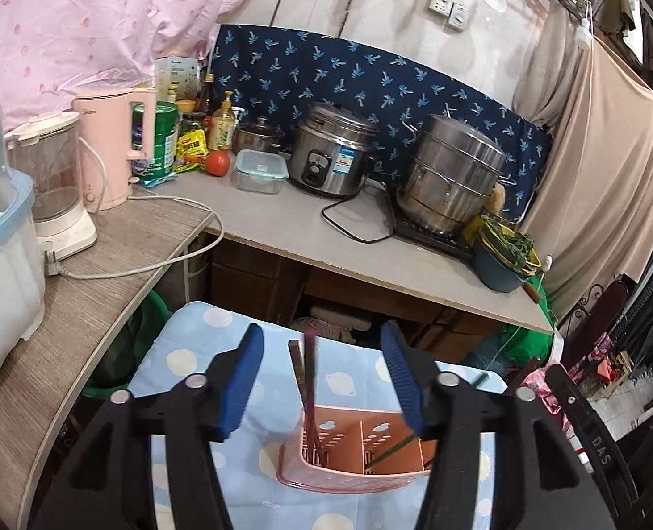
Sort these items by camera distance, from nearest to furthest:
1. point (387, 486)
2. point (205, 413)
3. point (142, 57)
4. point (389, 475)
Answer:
point (205, 413) < point (389, 475) < point (387, 486) < point (142, 57)

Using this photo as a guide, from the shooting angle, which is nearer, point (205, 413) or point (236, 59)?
point (205, 413)

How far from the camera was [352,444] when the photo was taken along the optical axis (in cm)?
23.9

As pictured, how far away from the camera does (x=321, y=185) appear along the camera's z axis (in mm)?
786

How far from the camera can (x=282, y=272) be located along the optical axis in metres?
0.760

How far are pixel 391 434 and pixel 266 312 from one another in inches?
25.76

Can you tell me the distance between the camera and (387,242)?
0.733m

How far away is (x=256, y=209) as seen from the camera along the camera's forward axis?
65.9cm

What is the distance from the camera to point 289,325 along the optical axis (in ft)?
2.983

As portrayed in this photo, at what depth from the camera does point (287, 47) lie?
30.25 inches

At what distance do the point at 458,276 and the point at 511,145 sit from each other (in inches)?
25.93

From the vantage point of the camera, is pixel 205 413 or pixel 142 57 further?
pixel 142 57

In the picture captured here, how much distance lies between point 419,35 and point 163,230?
3.737 feet

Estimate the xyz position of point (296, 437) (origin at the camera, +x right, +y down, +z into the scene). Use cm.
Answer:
(-2.5, 15.4, 20.8)

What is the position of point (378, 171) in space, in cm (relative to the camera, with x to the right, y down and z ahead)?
(21.7, -38.3, 107.0)

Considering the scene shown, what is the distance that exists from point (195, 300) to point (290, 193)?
44.6cm

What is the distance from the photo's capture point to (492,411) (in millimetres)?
64

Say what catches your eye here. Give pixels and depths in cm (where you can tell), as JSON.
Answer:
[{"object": "pink slotted utensil holder", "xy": [352, 457], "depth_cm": 23.1}, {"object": "lidded box", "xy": [259, 171], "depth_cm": 68.5}, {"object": "pink kettle", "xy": [110, 148], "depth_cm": 37.2}, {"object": "counter", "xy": [321, 250], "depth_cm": 60.4}, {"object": "green chopstick", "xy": [390, 453]}, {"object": "steel steamer pot", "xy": [450, 170], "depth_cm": 65.1}]
